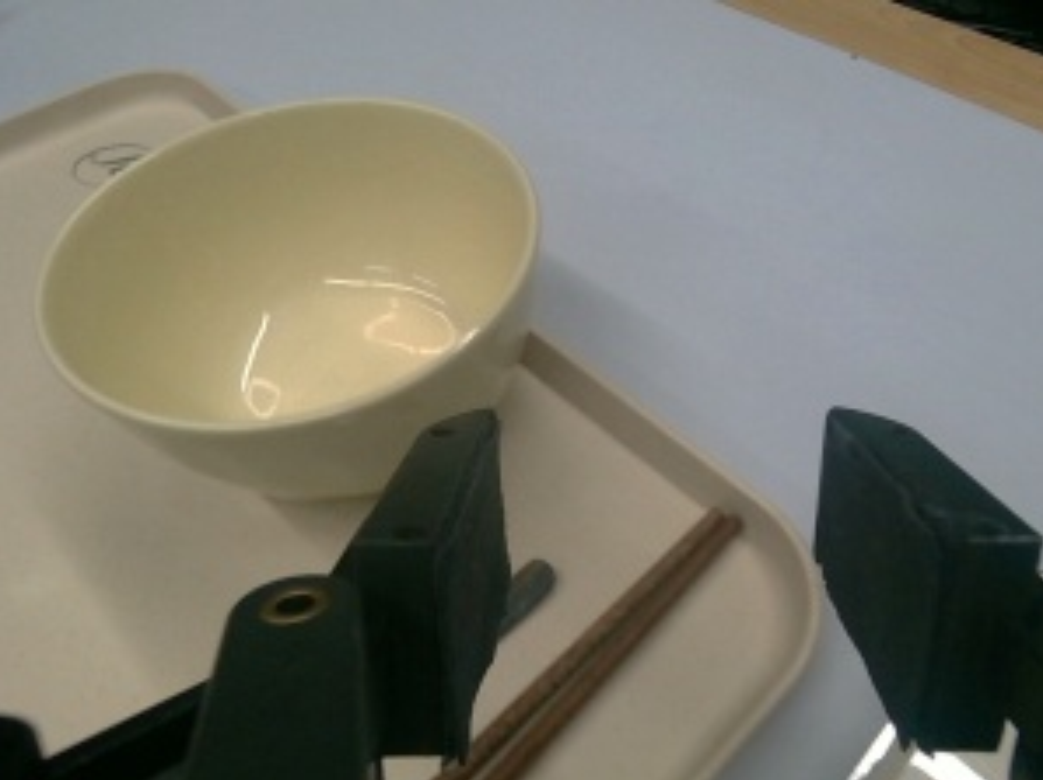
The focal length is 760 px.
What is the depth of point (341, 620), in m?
0.07
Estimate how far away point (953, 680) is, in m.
0.07
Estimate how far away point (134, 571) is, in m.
0.21
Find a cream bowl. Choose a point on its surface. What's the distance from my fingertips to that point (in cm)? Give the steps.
Where the fingertips would meet: pixel (656, 478), depth ≈ 11.2 cm
Cream bowl: pixel (292, 288), depth ≈ 25.2 cm
Forward = object depth − fingertip depth = 25.2 − 11.2 = 14.0 cm
Right of the fingertips ≈ -11.0 cm
Down from the fingertips ≈ -5.3 cm
Distance = √(forward² + right² + down²) = √(14.0² + (-11.0)² + (-5.3)²) = 18.6 cm
